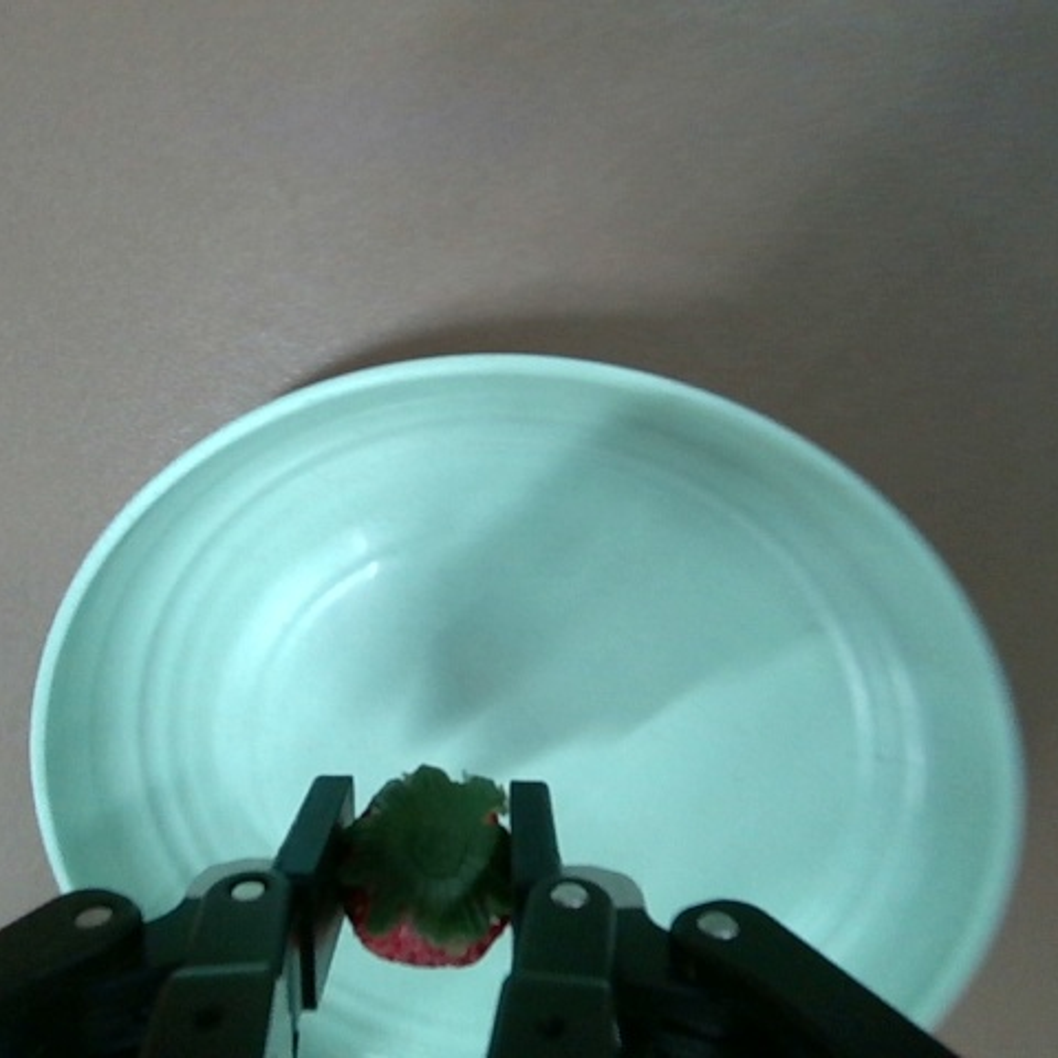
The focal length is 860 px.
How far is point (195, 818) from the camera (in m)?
0.202
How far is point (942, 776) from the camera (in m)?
0.169
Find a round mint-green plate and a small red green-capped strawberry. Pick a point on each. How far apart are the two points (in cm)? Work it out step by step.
Round mint-green plate: pixel (576, 574), depth ≈ 17.6 cm
Small red green-capped strawberry: pixel (424, 871), depth ≈ 12.9 cm
Difference across the image ≈ 5.1 cm
Depth difference = 17.6 − 12.9 = 4.7 cm
Distance = √(difference across the image² + depth difference²) = √(5.1² + 4.7²) = 6.9 cm
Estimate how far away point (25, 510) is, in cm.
18.7
